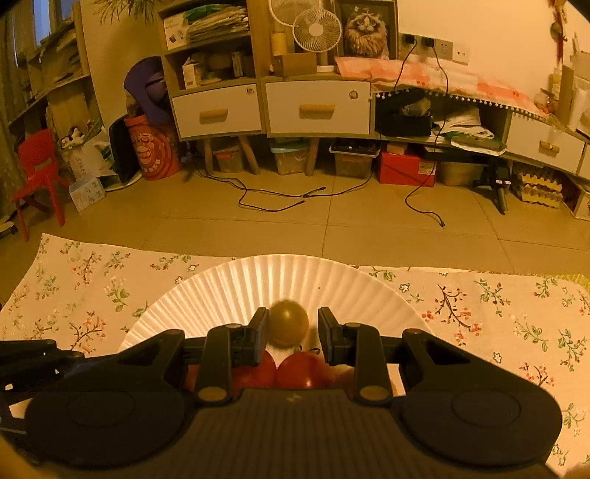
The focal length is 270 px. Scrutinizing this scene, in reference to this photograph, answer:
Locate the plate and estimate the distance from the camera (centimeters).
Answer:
[229, 291], 19.6 centimeters

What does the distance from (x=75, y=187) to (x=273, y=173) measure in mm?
1039

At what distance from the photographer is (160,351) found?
0.074 m

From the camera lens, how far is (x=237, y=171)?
113.3cm

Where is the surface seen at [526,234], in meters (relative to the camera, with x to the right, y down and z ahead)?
(0.844, -0.057, 0.724)

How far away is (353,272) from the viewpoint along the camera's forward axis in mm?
187

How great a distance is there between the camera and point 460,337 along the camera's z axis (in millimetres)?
176

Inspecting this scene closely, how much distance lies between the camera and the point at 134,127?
40.08 inches

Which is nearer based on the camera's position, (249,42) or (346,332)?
(346,332)

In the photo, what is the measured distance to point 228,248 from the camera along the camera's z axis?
2.643 ft

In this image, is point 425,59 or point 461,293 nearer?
point 461,293

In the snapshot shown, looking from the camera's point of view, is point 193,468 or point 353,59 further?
point 353,59

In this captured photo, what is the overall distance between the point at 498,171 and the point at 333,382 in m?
1.071

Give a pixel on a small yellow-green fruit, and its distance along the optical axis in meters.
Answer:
(288, 324), 0.154 meters

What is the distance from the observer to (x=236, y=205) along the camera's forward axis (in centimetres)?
95.9

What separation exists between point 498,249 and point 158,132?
55.82 inches

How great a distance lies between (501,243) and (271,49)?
42.25 inches

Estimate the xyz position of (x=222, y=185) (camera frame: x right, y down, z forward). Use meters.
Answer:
(-0.287, -0.267, 1.074)

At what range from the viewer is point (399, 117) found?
2.604 feet
